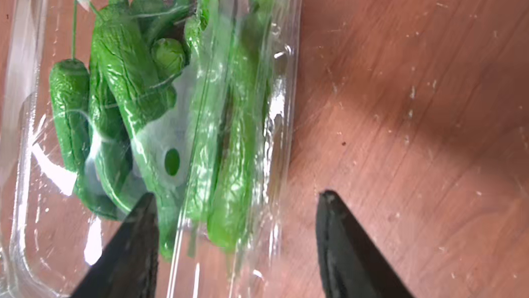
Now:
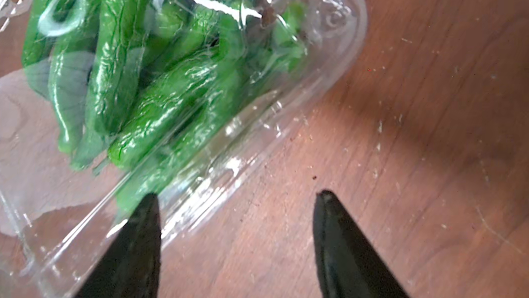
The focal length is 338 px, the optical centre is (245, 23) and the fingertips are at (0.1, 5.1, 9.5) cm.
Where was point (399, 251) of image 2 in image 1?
[430, 218]
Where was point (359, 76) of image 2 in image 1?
[392, 42]
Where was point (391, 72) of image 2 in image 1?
[425, 37]
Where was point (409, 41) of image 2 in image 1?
[445, 6]
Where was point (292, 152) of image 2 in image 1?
[321, 119]
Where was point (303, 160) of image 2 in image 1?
[332, 127]
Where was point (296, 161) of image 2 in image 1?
[325, 128]
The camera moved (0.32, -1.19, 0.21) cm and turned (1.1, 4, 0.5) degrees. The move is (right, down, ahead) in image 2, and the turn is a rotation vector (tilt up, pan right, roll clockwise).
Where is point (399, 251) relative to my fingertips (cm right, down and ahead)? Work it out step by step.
In image 1: (430, 218)
Lens distortion: small
Corrected for the turn = (430, 218) rotated by (-1.1, -4, -0.5) degrees = (404, 218)
Disparity in y = 218 - 251 = -33 px
Pixels from centre = 218 - 23 = 195 px
Depth = (focal length × move down - pixels from centre × move ahead) / disparity = (338 × (-1.19) - 195 × 0.21) / (-33) = (-402.22 - 40.95) / (-33) = -443.17 / (-33) = 13.4 cm
Right of the camera ≈ 6.1 cm
Down from the camera ≈ 8.5 cm
From the fingertips = (right, down, depth) - fingertips = (6.1, 8.5, 13.4) - (0.1, 5.1, 9.5) = (6.0, 3.4, 3.9) cm
Would closing now pinch that exact spot? no
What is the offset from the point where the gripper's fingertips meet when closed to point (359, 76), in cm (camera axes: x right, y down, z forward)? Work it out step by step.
In image 1: (392, 42)
Lens distortion: small
Corrected for the turn = (392, 42) rotated by (-1.1, -4, -0.5) degrees = (365, 47)
Disparity in y = 47 - 76 = -29 px
Pixels from centre = 47 - 23 = 24 px
Depth = (focal length × move down - pixels from centre × move ahead) / disparity = (338 × (-1.19) - 24 × 0.21) / (-29) = (-402.22 - 5.04) / (-29) = -407.26 / (-29) = 14.0 cm
Right of the camera = (x - centre x) × depth / focal length = (359 - 245) × 14.0 / 338 = 4.7 cm
Down from the camera = (y - centre y) × depth / focal length = (76 - 23) × 14.0 / 338 = 2.2 cm
From the fingertips = (right, down, depth) - fingertips = (4.7, 2.2, 14.0) - (0.1, 5.1, 9.5) = (4.6, -2.9, 4.5) cm
Would closing now pinch that exact spot? no
